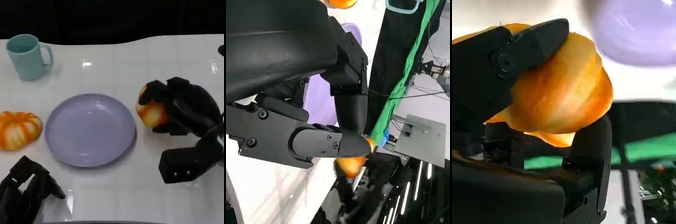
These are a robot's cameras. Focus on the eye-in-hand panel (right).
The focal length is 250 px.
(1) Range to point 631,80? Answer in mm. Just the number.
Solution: 399
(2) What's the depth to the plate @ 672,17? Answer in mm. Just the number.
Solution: 236
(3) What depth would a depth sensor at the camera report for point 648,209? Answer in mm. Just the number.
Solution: 4295
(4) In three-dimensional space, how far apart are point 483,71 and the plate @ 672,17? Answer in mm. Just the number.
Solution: 217
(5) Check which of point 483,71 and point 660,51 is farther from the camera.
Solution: point 660,51
